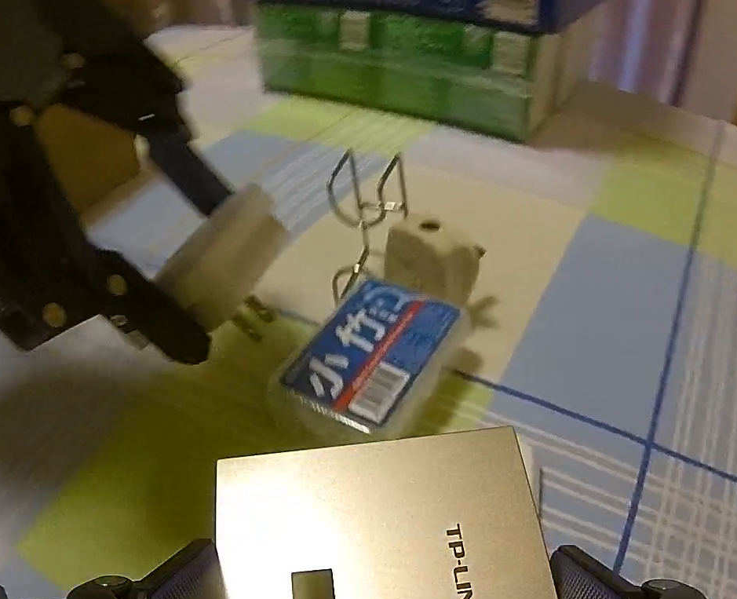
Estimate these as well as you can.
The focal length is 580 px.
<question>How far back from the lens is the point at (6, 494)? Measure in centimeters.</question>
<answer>22.1 centimeters.</answer>
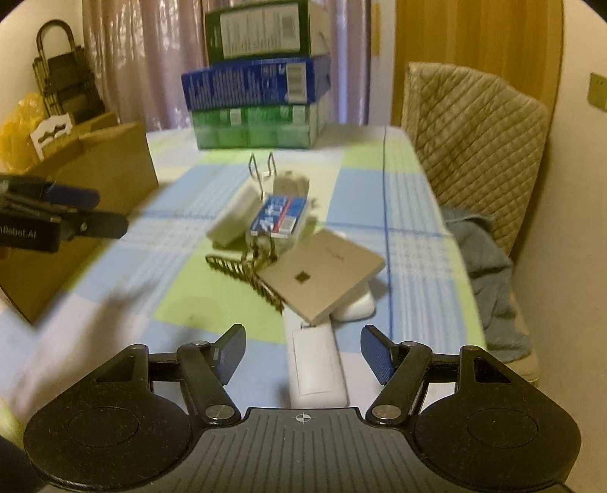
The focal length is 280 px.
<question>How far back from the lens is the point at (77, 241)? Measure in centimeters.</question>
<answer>30.4 centimeters.</answer>
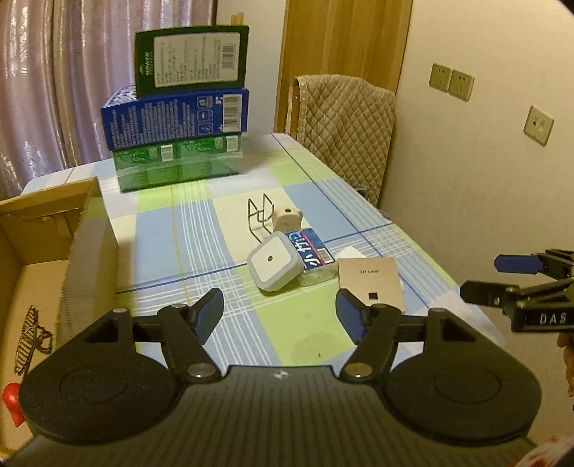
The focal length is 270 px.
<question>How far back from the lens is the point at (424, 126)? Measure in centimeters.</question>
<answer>81.9 centimeters.</answer>
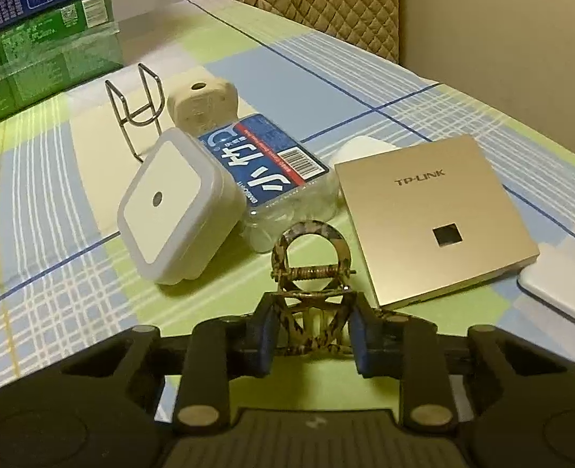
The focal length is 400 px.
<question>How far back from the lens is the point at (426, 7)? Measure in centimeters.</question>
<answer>75.8 centimeters.</answer>
